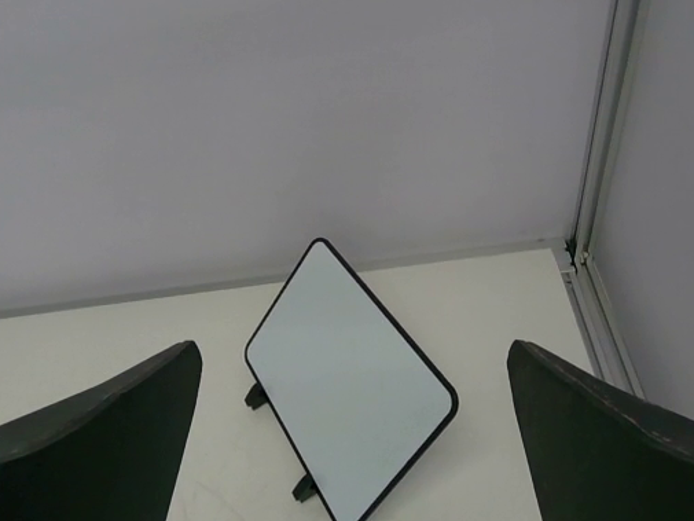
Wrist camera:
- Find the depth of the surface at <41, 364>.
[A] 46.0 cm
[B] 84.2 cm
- [B]
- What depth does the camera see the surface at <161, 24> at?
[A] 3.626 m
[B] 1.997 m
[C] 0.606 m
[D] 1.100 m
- [C]
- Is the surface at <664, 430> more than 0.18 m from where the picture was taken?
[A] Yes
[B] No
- [B]
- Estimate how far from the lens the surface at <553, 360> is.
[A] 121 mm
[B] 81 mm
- [A]
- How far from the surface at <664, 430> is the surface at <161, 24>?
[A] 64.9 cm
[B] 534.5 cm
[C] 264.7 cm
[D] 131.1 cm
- [A]
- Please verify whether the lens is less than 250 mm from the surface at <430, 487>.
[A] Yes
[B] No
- [B]
